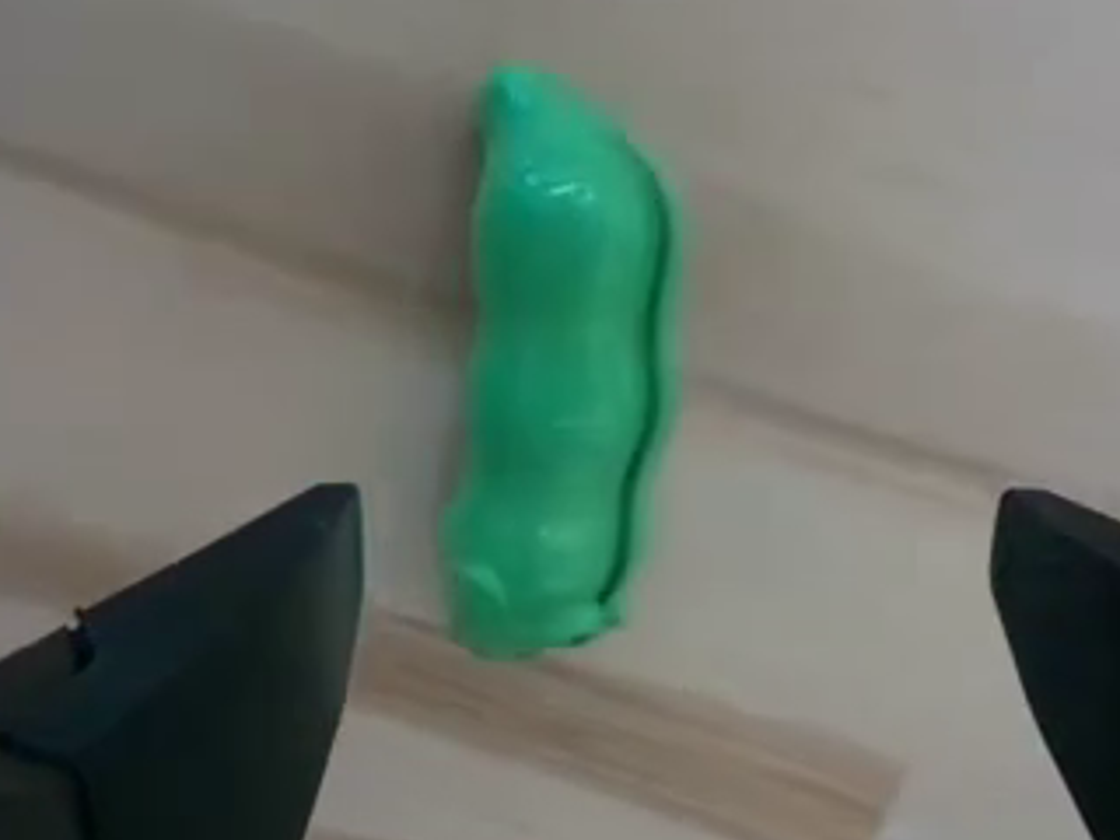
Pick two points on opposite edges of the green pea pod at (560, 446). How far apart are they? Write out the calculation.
Physical span ≈ 8.9 cm
Edge pixels: (542, 650), (593, 103)
Apparent span = sqrt((593 - 542)^2 + (650 - 103)^2) = 549 px
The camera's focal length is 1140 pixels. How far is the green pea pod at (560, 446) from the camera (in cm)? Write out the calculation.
Depth = focal length * physical span / apparent span = 1140 * 8.9 / 549 = 18.5 cm
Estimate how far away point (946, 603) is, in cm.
22.0
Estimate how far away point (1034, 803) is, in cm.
23.8
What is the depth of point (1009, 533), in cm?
10.5
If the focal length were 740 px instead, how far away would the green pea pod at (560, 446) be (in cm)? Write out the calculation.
Depth = focal length * physical span / apparent span = 740 * 8.9 / 549 = 12.0 cm
